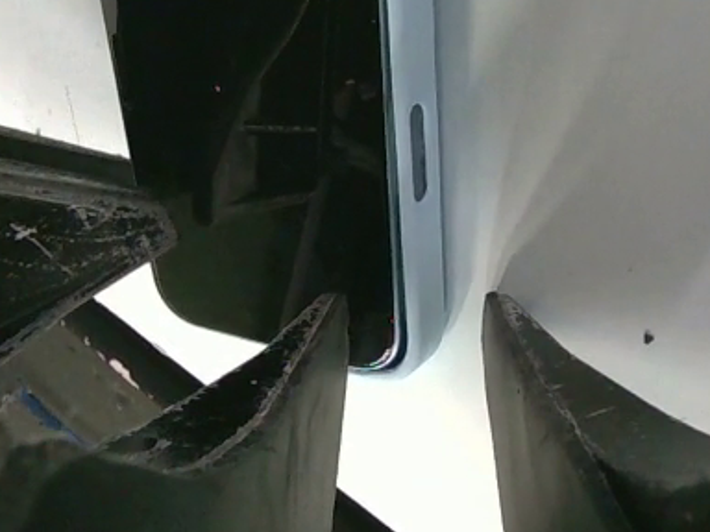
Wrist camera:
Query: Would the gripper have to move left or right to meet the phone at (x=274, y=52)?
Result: left
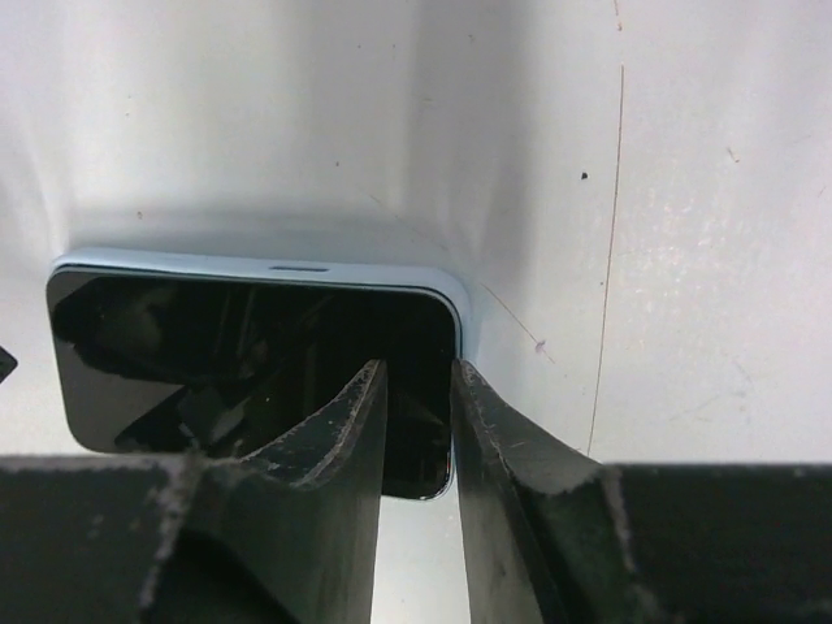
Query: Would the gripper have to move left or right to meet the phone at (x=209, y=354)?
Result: left
